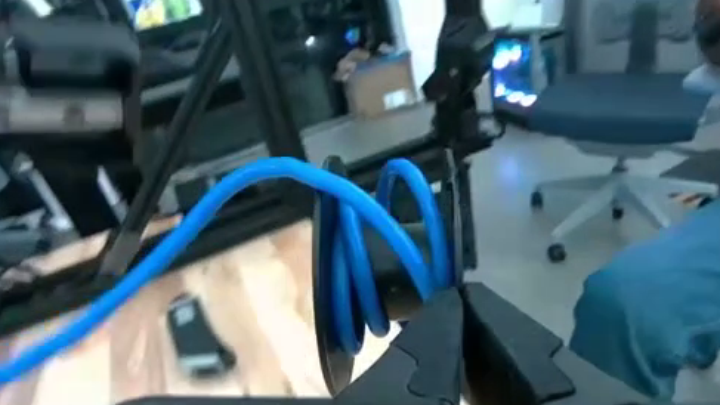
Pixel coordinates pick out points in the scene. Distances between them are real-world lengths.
Prompt: Calculate the distance from the spot at pixel (383, 31) to the spot at pixel (565, 138).
Response: 7.2 feet

Prompt: Which object, the spot at pixel (538, 52) or the spot at pixel (564, 382), has more distance to the camera?
Response: the spot at pixel (538, 52)

Prompt: What's the depth of the spot at pixel (598, 192) in this frame?
Response: 5.4 feet

Prompt: Less than 20 feet from the camera: is that where the spot at pixel (413, 127) is? Answer yes or no.
Response: yes

Prompt: Depth reading at the spot at pixel (565, 138)?
Response: 4.8 feet

Prompt: How much distance separates the camera from the spot at pixel (330, 77)?
Response: 11.5 feet

Prompt: Is the spot at pixel (383, 31) out past 22 feet from the camera? Answer yes or no.
Response: no

